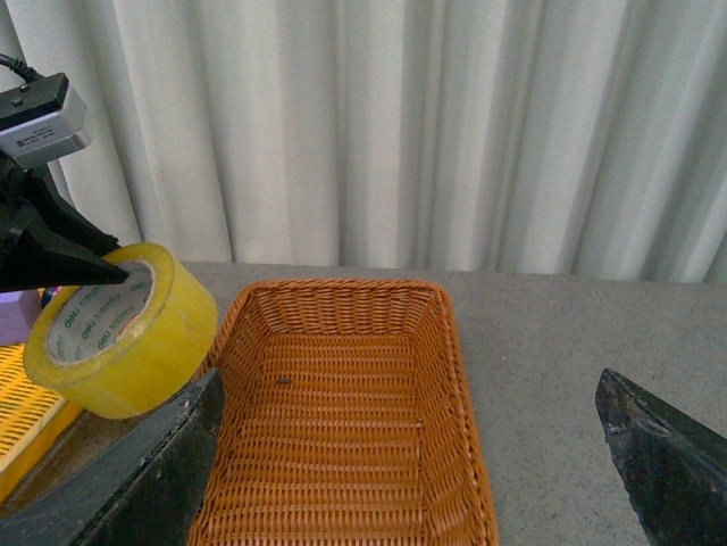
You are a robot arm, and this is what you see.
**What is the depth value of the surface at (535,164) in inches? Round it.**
about 25 inches

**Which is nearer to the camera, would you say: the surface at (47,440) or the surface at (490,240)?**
the surface at (47,440)

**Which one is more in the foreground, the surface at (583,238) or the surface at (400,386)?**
the surface at (400,386)

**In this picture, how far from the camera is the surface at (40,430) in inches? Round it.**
about 14 inches

